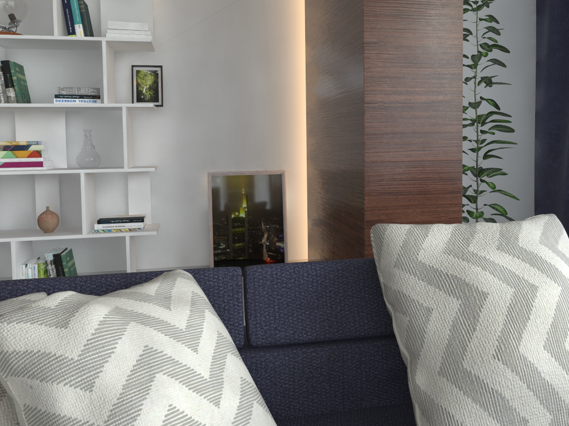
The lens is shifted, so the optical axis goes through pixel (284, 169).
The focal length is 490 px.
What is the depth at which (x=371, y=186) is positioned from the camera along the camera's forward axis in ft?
6.85

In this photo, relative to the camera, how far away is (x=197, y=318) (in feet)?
2.81

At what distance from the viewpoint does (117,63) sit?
9.75 feet

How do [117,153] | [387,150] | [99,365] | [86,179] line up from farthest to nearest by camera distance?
[117,153] → [86,179] → [387,150] → [99,365]

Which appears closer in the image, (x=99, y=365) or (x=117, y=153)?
(x=99, y=365)

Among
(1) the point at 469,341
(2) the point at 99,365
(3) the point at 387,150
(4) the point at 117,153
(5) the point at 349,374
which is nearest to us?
(2) the point at 99,365

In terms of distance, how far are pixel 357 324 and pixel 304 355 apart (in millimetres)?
131

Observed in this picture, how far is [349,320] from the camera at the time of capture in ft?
3.46

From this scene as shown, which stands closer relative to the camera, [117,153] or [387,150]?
[387,150]

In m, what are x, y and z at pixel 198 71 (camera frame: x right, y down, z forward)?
(-0.54, -0.61, 3.07)

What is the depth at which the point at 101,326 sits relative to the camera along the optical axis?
0.71 m

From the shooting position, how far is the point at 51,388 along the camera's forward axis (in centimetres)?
65

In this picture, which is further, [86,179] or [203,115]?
[203,115]

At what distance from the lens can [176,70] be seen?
3040mm

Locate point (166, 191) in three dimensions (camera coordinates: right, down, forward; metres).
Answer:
(-0.74, 0.14, 3.06)

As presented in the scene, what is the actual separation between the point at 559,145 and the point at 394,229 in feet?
8.84

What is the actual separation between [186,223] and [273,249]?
22.7 inches

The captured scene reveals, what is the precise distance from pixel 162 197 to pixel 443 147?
1.74m

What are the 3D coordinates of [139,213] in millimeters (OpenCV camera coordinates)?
(-890, 273, 3005)

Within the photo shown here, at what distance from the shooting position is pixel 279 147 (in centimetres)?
319

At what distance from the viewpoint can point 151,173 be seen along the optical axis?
3.04 meters

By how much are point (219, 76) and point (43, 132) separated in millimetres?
1097

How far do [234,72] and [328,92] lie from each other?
0.78m
